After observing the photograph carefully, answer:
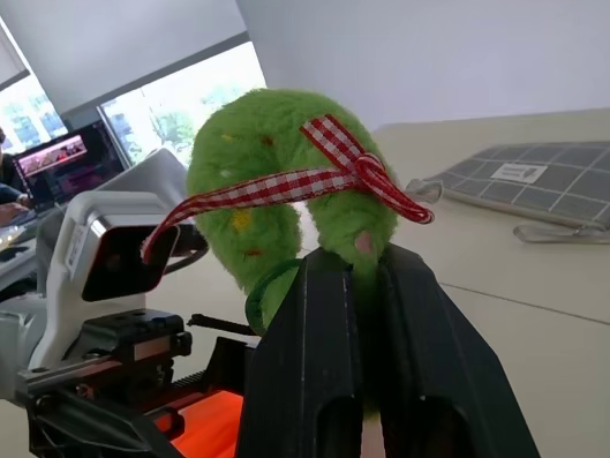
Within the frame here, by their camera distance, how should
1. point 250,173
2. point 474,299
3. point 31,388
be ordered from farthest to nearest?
1. point 474,299
2. point 31,388
3. point 250,173

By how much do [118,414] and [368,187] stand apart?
0.121m

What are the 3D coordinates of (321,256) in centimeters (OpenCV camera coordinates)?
(0.3, 0.5, 8.9)

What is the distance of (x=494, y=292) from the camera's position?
0.335m

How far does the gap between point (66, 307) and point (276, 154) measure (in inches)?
6.13

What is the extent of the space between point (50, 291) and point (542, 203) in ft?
1.235

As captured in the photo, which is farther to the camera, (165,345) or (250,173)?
(165,345)

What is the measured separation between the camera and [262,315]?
102mm

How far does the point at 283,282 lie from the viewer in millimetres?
100

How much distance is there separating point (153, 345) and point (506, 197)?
0.347m

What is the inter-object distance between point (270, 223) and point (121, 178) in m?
1.135

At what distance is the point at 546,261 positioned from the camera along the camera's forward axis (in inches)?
13.44

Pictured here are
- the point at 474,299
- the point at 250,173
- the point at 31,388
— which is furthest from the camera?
the point at 474,299

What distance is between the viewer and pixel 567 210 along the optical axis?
0.372 meters

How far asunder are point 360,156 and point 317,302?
32 millimetres

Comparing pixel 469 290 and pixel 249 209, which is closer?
pixel 249 209

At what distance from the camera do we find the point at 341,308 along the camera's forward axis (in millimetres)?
69

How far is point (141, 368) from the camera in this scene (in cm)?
20.1

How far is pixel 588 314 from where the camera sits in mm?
284

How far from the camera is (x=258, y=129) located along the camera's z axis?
0.331 ft

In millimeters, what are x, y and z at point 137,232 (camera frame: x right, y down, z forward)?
(-75, 2, 207)

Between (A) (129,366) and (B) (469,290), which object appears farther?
(B) (469,290)

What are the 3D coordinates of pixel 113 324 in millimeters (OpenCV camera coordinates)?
(-85, 43, 207)
